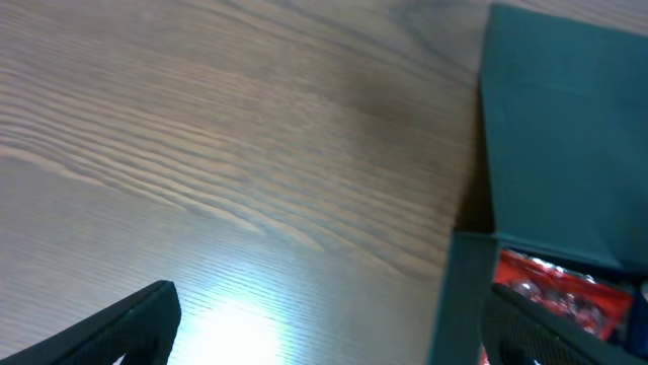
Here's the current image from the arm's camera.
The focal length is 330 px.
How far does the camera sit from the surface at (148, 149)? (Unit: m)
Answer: 0.318 m from the camera.
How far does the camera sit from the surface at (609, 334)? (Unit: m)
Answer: 0.268 m from the camera.
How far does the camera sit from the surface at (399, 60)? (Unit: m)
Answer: 0.332 m from the camera.
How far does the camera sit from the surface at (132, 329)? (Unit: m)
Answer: 0.075 m from the camera.
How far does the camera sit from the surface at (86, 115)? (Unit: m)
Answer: 0.320 m from the camera.
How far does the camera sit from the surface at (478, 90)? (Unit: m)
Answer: 0.331 m from the camera.
